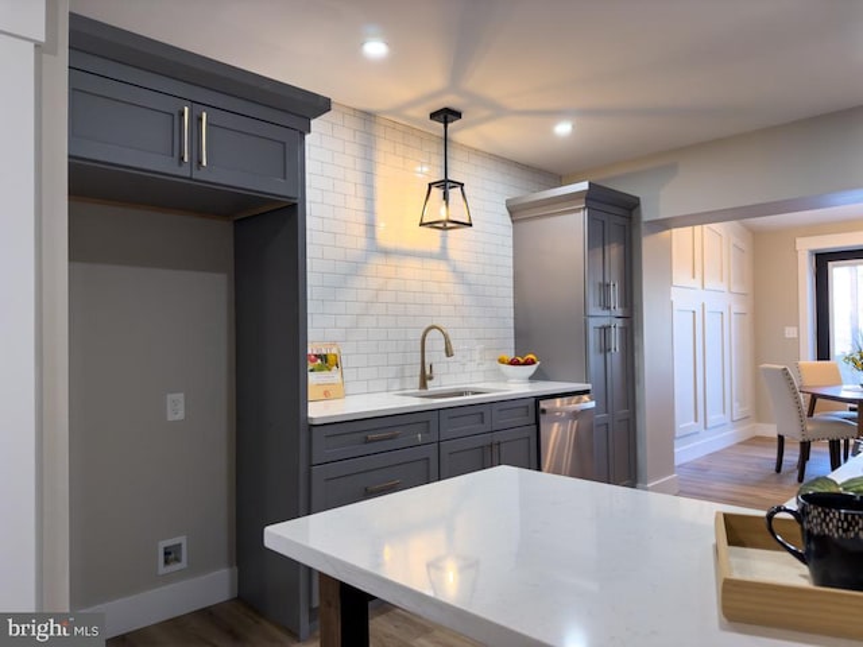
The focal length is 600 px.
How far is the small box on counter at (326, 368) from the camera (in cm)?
319.9
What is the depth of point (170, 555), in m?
2.72
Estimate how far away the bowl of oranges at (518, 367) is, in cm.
404.7
